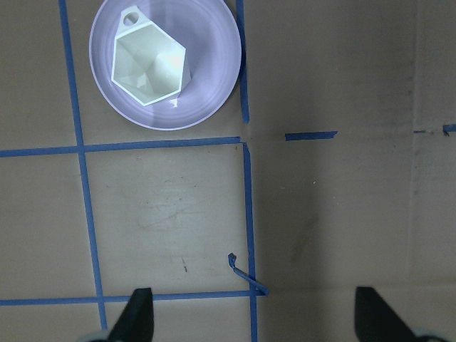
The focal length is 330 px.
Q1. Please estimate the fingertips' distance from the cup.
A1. Roughly 14.7 inches

